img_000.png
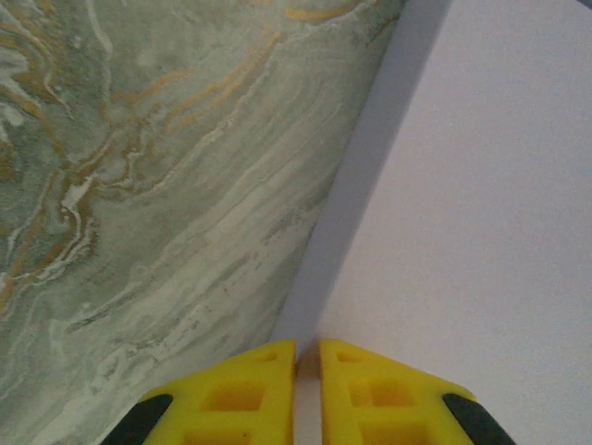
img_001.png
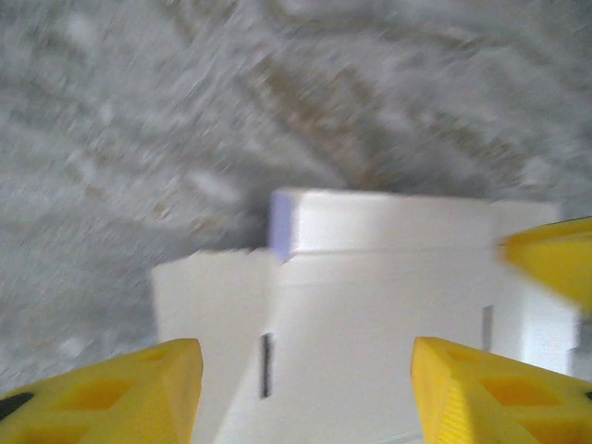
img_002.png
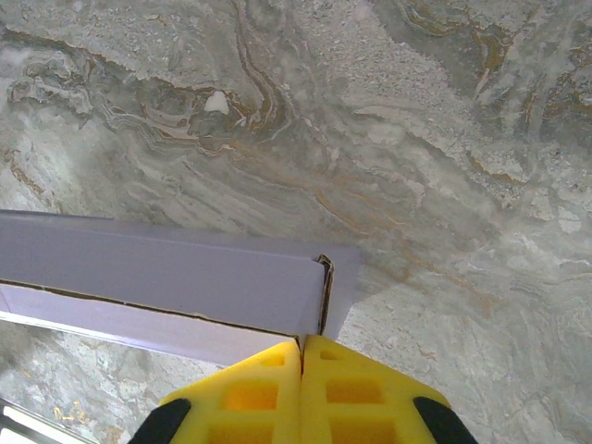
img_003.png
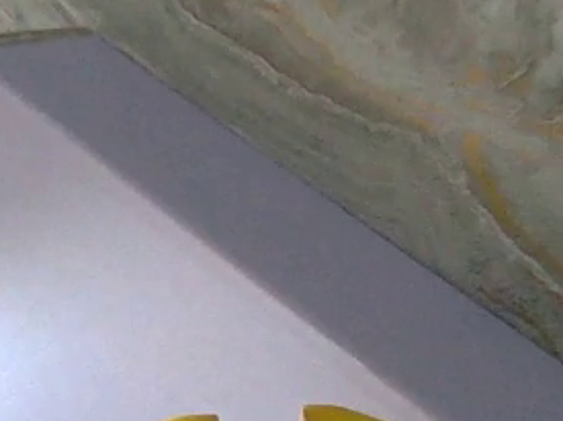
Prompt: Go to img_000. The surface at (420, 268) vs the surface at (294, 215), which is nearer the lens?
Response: The surface at (420, 268).

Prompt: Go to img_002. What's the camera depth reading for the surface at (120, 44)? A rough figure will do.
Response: 31 centimeters.

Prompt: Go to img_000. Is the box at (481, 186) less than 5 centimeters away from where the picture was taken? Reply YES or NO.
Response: NO.

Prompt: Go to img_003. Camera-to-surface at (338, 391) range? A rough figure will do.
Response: 13 centimeters.

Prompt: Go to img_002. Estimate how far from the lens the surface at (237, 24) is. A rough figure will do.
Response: 29 centimeters.

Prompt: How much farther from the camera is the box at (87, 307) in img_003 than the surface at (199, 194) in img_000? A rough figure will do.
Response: 4 centimeters.

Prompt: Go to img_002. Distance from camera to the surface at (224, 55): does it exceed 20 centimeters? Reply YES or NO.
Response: YES.

